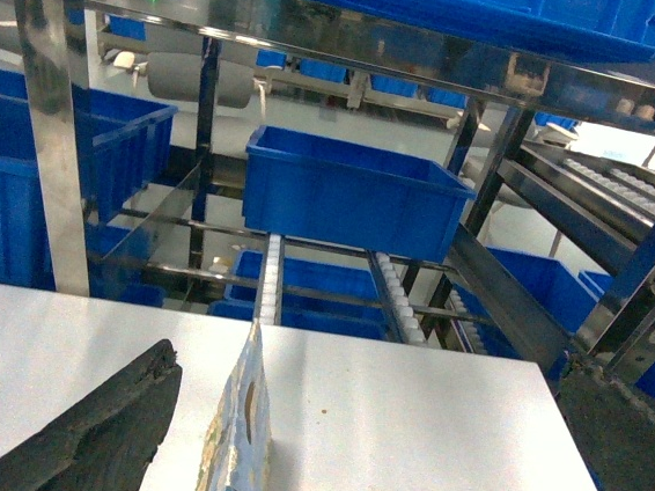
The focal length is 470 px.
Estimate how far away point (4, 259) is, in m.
0.570
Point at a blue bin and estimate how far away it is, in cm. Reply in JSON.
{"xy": [314, 187], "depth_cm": 91.9}
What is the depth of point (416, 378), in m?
0.536
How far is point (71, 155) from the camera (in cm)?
42.9
